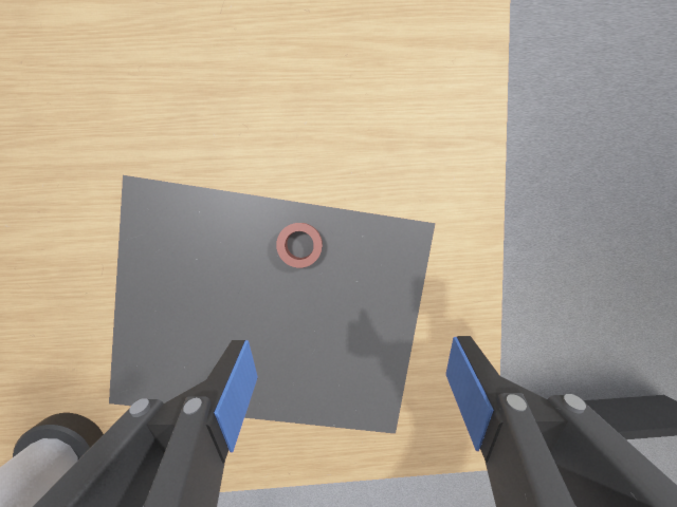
Order point (632, 10) and point (392, 139) by distance to the camera: which is closest?
Answer: In this photo, of point (632, 10) and point (392, 139), the one closer to the camera is point (392, 139).
quick q: point (236, 319) under 30 in from the cam? Yes or no?
Answer: yes
Tell me how far into the scene point (128, 362) sits, measured from the camera.
Answer: By my estimate, point (128, 362) is 12.8 in from the camera.
Which one is more in the foreground, point (673, 199) or point (229, 288)?
Answer: Of point (673, 199) and point (229, 288), the shallower in depth is point (229, 288).
How far away from the viewer does point (194, 25) sit?
Answer: The estimated depth of point (194, 25) from the camera is 11.4 in.
